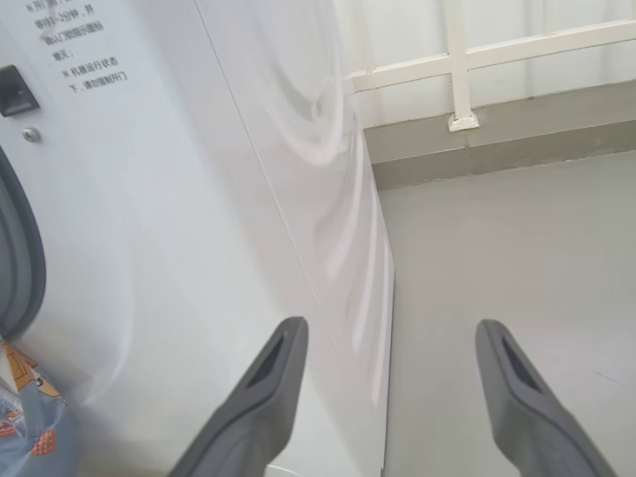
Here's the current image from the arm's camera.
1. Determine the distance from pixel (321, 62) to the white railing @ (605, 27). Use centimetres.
82.2 cm
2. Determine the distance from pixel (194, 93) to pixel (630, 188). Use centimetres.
83.6 cm
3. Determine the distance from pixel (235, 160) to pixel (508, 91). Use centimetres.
104.8 cm
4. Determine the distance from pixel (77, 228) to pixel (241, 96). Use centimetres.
12.6 cm
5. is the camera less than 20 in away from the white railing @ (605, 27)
no
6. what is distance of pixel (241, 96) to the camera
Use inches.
10.2 in
